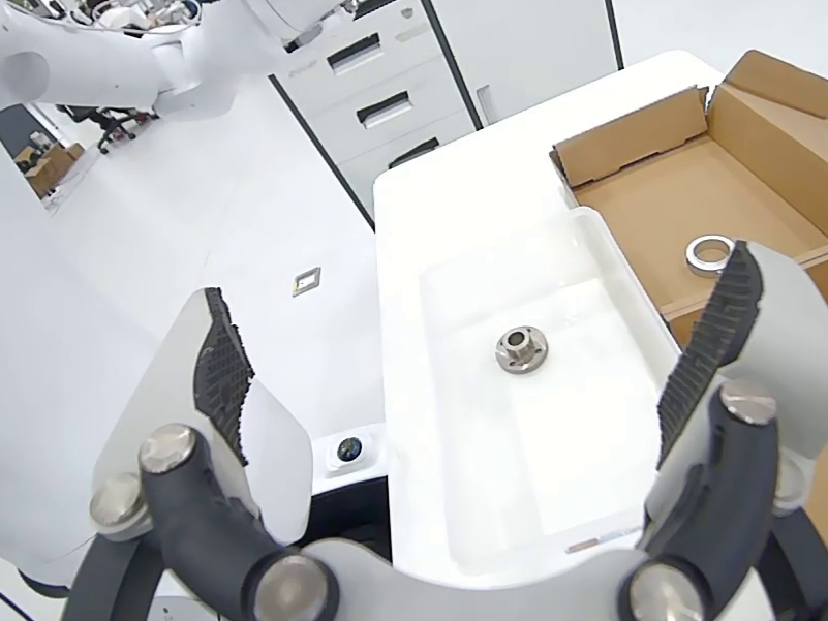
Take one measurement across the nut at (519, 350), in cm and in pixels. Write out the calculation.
Physical size ~ 5.4 cm
Edge pixels: (498, 361), (545, 338)
Size in the image = sqrt((545 - 498)**2 + (361 - 338)**2) = 52 px
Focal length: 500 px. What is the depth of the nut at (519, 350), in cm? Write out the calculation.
Distance from the camera = focal length * physical size / size in the image = 500 * 5.4 / 52 = 51.9 cm
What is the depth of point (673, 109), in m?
0.647
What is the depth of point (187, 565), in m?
0.062
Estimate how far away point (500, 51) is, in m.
1.089
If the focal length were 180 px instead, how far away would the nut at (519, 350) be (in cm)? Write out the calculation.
Distance from the camera = focal length * physical size / size in the image = 180 * 5.4 / 52 = 18.7 cm
